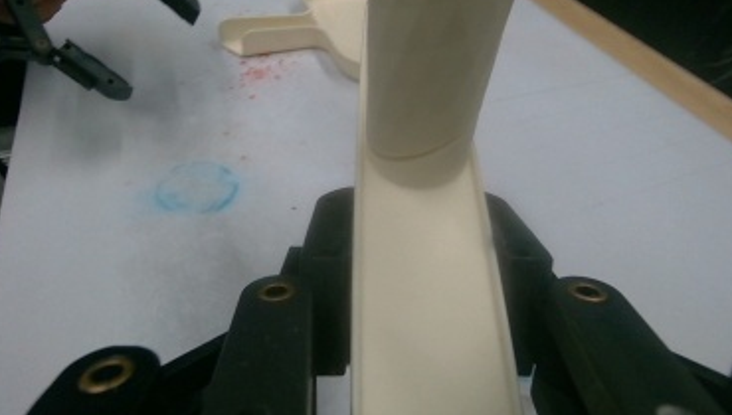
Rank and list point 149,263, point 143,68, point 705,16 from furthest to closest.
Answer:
point 705,16
point 143,68
point 149,263

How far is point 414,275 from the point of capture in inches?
3.15

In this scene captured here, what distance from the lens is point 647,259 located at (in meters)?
0.247

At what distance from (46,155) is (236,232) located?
143 millimetres

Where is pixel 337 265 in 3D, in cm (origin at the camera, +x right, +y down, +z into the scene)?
(-0.5, 1.1, 8.0)

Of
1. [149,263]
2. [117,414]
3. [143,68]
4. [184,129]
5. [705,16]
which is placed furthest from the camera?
[705,16]

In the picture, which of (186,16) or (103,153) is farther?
(186,16)

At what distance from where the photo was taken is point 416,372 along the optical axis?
0.226 feet

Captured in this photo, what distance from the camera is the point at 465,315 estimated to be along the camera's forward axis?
74 mm

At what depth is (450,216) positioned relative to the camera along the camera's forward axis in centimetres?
8.9

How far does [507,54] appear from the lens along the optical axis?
398 mm

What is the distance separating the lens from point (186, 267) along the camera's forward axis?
22.6 cm

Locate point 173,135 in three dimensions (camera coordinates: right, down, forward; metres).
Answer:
(-0.131, -0.049, 0.294)

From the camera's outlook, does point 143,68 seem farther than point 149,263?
Yes

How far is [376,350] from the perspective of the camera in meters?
0.072

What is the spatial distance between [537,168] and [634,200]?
0.065 metres

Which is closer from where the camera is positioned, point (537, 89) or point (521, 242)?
point (521, 242)

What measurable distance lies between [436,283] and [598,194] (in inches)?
9.73

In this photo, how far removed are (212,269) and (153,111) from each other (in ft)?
0.495

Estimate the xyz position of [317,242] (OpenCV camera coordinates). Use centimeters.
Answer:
(-1.0, 0.7, 8.6)

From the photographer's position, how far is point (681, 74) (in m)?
0.430

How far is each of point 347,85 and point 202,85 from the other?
0.112 meters
